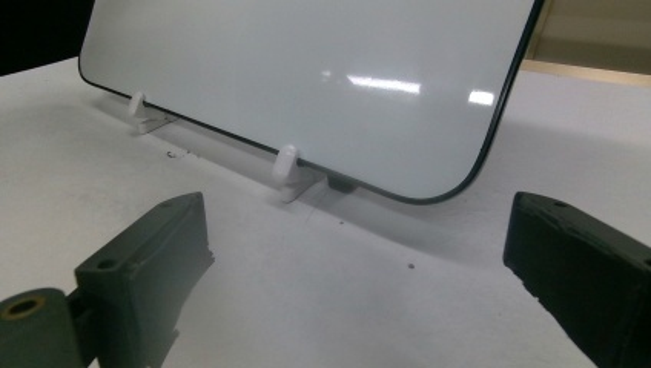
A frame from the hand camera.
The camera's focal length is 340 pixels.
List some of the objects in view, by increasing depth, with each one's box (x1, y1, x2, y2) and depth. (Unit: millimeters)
1. white glossy board: [80, 0, 539, 202], 174 mm
2. white plastic stand: [273, 144, 318, 204], 203 mm
3. white plastic stand: [129, 92, 178, 135], 292 mm

